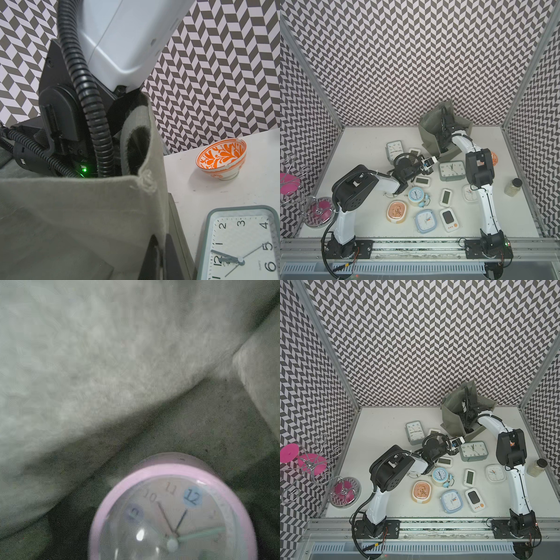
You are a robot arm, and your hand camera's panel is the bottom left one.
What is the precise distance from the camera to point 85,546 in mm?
87

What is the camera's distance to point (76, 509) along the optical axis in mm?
138

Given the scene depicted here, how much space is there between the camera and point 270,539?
65 mm

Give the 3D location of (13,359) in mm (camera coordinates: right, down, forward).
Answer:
(-31, -14, 44)

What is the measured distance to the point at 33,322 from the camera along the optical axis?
4.1cm

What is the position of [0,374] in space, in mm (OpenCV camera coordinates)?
(-35, -11, 45)

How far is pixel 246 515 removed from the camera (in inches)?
2.40

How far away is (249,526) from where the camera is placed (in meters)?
0.061

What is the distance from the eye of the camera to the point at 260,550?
0.071 m

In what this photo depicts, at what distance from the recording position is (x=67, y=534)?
0.242 feet

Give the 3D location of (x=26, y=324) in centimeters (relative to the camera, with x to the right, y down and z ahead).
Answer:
(-2.6, -2.1, 4.1)

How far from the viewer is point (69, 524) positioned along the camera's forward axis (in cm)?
13.6
